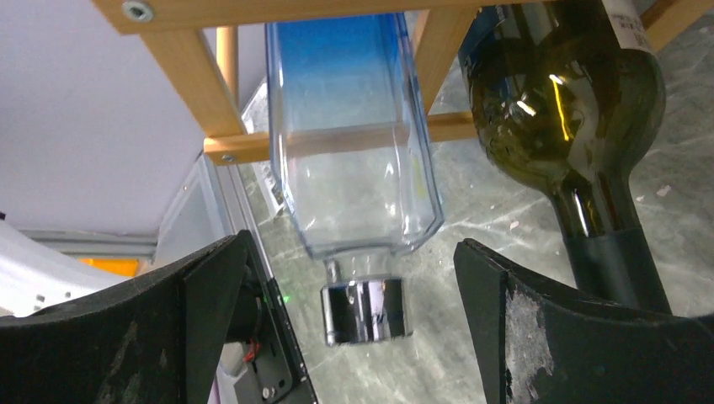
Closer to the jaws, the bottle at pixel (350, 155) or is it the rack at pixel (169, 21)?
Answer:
the bottle
